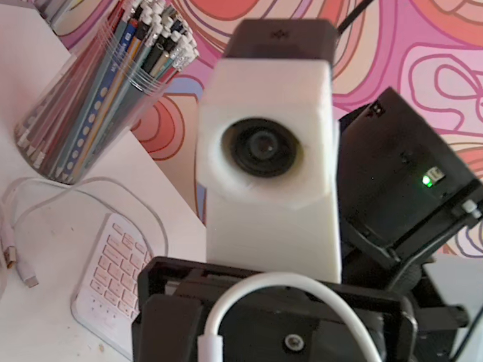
(1) What's the physical length of the pencil jar located at (111, 82)? Report lengths in centimeters.
Solution: 16.8
(2) What's the depth to the pencil jar located at (111, 82)? Report lengths in centimeters.
Solution: 37.8
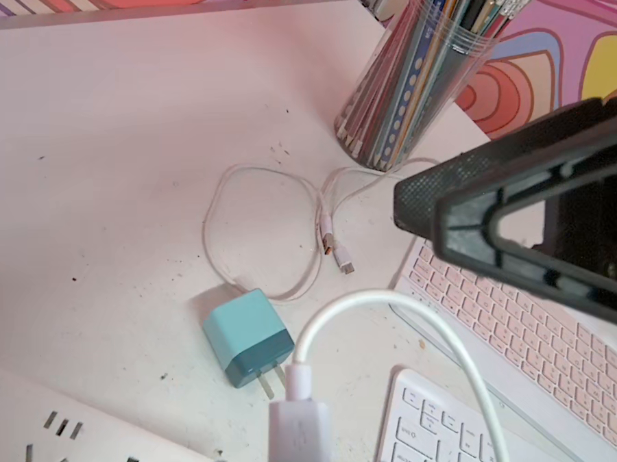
(3) What's the depth to the teal charger located at (247, 333)? Report lengths in centimeters.
Solution: 27.8
